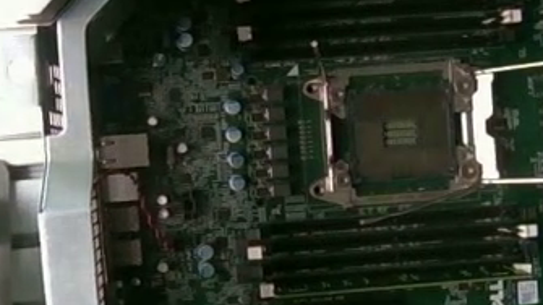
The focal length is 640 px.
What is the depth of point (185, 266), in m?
0.353
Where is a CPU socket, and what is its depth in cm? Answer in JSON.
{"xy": [393, 122], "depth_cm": 35.0}
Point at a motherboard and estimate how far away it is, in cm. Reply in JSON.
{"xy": [375, 179], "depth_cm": 35.1}
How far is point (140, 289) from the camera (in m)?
0.348
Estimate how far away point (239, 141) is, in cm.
35.0
